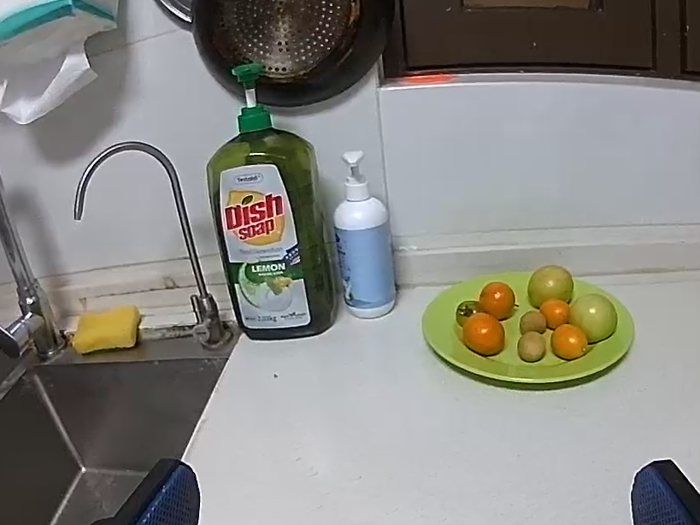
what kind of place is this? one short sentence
It's a kitchen, with a white countertop next to a sink.
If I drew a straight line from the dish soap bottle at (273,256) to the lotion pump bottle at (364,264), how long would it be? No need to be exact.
10 cm
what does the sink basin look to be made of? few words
metal, likely stainless steel
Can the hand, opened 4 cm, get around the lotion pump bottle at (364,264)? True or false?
false
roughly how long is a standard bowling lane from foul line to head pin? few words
60 feet, about 18 m
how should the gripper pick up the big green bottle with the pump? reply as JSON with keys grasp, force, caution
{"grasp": "around the sides of the body, below the pump", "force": "firm but not squeezing hard", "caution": "keep it upright and don't press the pump"}
